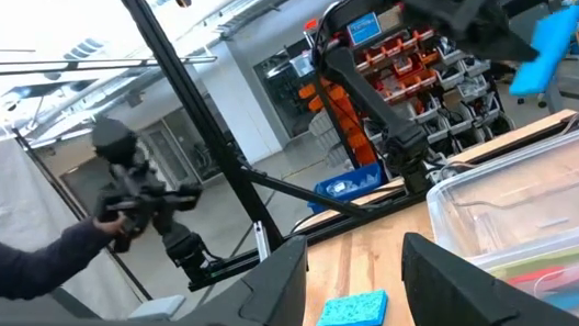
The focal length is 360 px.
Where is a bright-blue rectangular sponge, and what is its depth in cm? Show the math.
Position in the image: (555, 27)
Endpoints: (531, 44), (562, 57)
Apparent size = sqrt((562 - 531)^2 + (57 - 44)^2) = 34 px
Physical size ≈ 4.2 cm
Depth = focal length * physical size / apparent size = 360 * 4.2 / 34 = 44.5 cm
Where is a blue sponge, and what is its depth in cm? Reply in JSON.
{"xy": [353, 312], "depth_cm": 52.3}
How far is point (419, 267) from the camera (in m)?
0.090
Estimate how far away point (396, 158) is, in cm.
76.0
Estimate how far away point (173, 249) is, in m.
0.877
